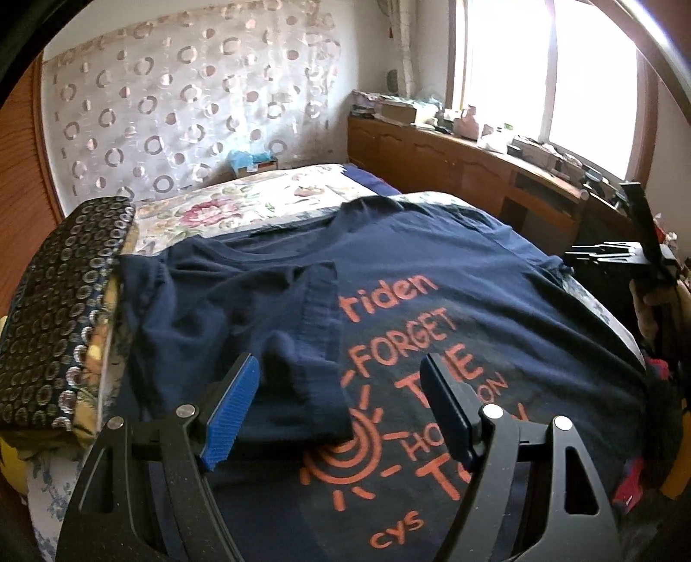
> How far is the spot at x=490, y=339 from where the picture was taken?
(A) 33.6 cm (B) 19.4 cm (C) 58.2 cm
(B)
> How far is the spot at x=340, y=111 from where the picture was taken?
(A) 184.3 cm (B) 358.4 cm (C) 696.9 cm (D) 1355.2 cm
(A)
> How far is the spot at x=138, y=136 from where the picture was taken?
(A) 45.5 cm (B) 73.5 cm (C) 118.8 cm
(C)
